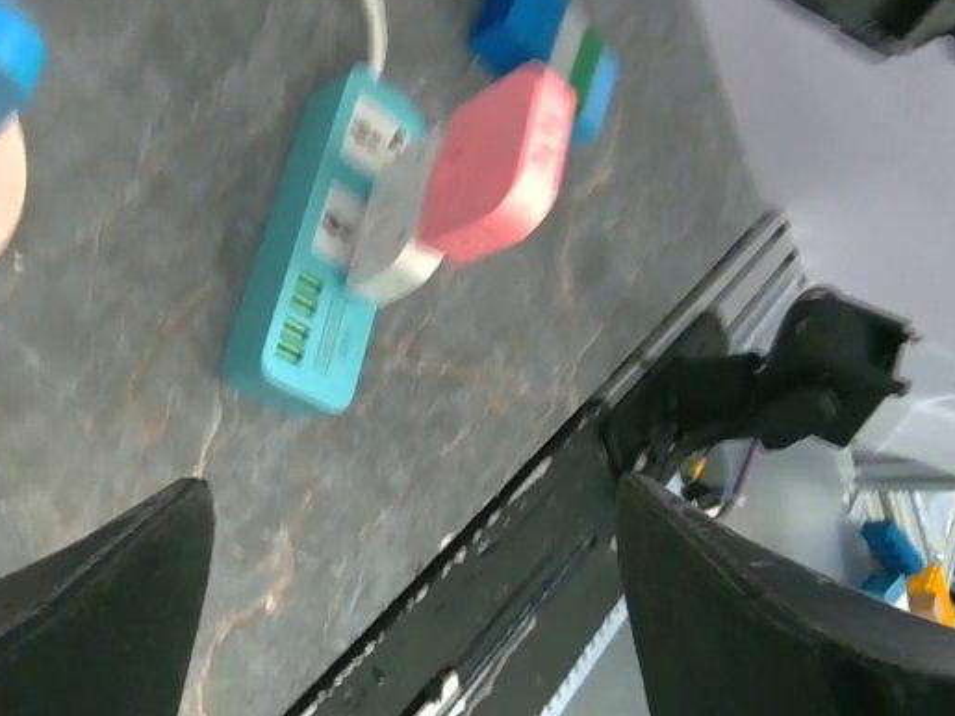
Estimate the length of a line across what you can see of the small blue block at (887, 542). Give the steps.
Actual size ~ 6.5 cm
Endpoints: (871, 521), (911, 574)
Size in pixels = sqrt((911 - 871)**2 + (574 - 521)**2) = 66 px
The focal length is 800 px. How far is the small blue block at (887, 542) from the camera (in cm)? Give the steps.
Distance = focal length * actual size / size in pixels = 800 * 6.5 / 66 = 78.8 cm
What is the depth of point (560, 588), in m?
0.479
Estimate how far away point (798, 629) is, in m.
0.078
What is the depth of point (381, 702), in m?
0.379
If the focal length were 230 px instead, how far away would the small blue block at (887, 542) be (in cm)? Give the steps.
Distance = focal length * actual size / size in pixels = 230 * 6.5 / 66 = 22.7 cm
